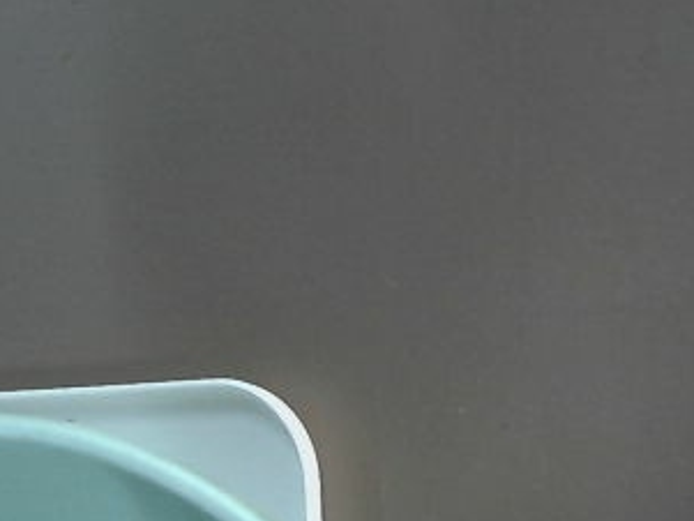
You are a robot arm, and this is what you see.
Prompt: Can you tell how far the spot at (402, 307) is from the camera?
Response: 344mm

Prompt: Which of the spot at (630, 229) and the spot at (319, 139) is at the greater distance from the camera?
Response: the spot at (319, 139)

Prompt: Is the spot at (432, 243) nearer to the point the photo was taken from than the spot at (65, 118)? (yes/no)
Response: yes

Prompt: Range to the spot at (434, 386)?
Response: 337mm

